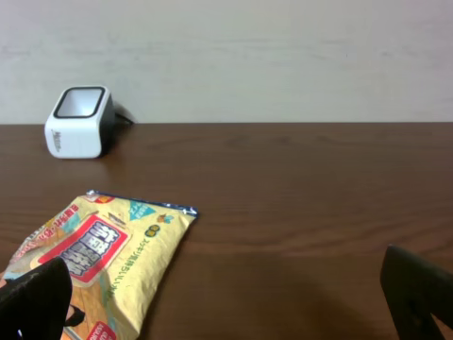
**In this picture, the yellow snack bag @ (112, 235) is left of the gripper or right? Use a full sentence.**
The yellow snack bag lies to the gripper's left.

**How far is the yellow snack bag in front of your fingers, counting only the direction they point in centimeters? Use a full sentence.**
Counting only the direction the gripper points, the yellow snack bag is ahead of the jaw tips by 16.6 cm.

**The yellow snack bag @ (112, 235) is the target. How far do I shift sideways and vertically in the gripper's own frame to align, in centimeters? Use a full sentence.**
The in-plane displacement from the gripper axis to the yellow snack bag @ (112, 235) amounts to 10.1 cm left and 10.8 cm down.

